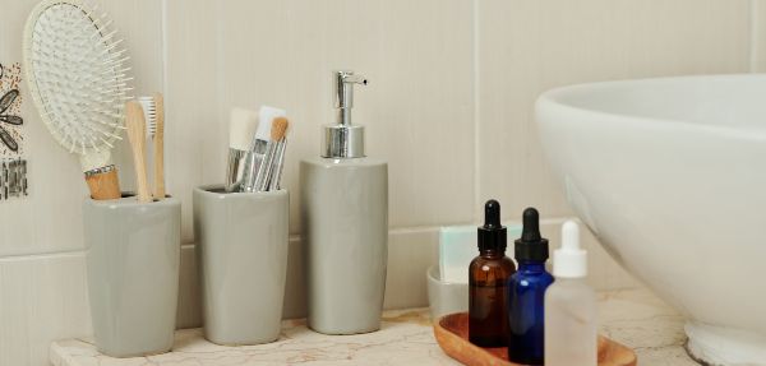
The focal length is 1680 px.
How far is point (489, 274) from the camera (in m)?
1.097
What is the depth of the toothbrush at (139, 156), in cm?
111.1
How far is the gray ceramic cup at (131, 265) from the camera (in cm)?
110.7
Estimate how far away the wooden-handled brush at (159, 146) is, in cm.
112.6
